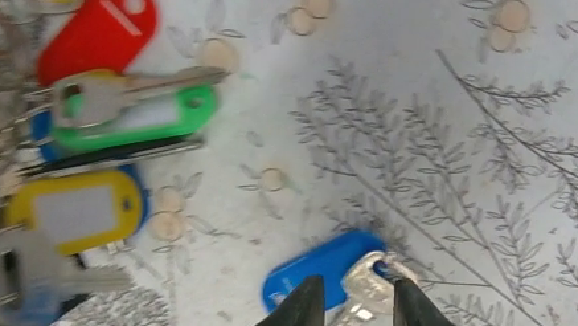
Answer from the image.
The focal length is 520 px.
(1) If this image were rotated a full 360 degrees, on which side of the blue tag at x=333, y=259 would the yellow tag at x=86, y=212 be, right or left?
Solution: left
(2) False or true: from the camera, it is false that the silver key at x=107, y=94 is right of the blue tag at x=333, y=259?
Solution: true
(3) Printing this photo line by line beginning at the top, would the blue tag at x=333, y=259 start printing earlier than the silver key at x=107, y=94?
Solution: no
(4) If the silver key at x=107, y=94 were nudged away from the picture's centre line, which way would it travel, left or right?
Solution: left
